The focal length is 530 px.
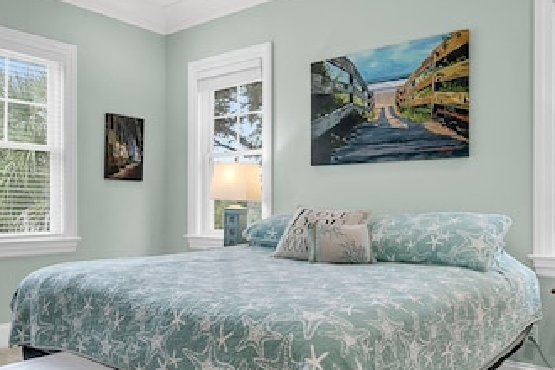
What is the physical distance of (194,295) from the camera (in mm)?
1837

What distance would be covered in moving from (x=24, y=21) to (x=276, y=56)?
1.94 m

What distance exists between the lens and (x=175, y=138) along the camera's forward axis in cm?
495

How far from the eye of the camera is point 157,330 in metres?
1.74

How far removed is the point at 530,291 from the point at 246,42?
2.91 m

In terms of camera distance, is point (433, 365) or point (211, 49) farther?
point (211, 49)

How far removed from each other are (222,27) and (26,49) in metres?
1.60

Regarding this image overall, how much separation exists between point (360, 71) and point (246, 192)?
1201mm

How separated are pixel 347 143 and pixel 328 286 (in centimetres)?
190

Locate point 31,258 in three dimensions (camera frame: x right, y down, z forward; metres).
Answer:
(-1.91, 0.57, 3.99)

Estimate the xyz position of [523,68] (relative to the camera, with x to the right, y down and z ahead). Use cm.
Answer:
(140, -66, 308)

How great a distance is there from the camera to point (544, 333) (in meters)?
2.92

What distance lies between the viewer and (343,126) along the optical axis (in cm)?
380

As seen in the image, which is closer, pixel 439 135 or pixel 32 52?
pixel 439 135

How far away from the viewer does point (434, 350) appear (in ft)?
5.91

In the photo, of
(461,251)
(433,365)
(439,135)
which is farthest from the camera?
(439,135)

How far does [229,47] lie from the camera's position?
15.0ft

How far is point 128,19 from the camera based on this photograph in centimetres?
474

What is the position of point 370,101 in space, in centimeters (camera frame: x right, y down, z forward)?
(63, -56, 366)

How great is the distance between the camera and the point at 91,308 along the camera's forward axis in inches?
79.6

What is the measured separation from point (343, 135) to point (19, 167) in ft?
8.12

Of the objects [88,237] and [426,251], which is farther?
[88,237]

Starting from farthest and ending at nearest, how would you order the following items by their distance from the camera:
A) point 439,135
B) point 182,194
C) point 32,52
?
point 182,194
point 32,52
point 439,135
